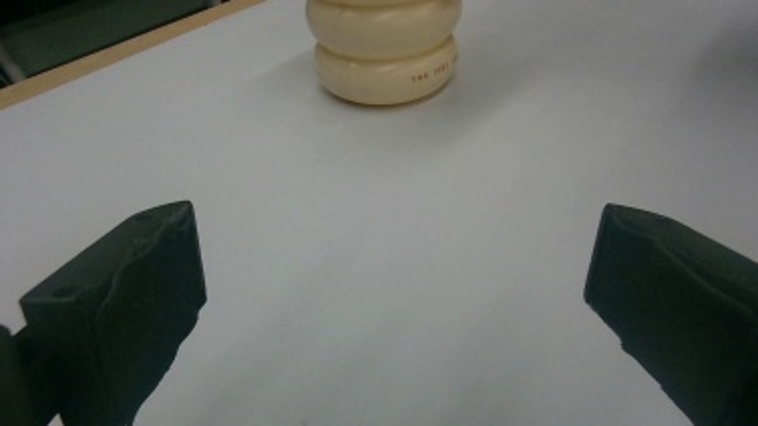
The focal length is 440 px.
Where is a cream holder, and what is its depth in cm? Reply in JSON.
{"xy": [387, 55], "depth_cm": 27.2}
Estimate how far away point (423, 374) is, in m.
0.166
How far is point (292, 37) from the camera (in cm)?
40.5
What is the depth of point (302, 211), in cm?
23.6
